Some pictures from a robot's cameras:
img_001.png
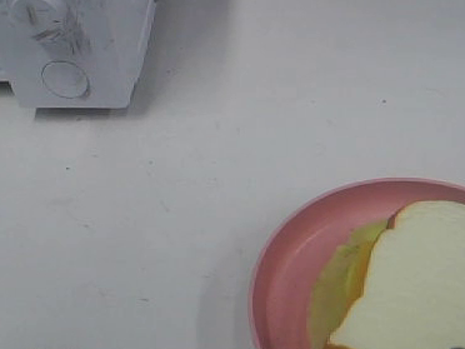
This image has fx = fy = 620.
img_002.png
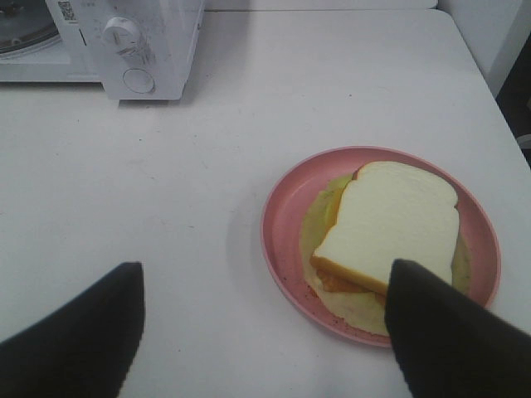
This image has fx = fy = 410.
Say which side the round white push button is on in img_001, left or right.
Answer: Left.
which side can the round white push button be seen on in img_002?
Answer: Left.
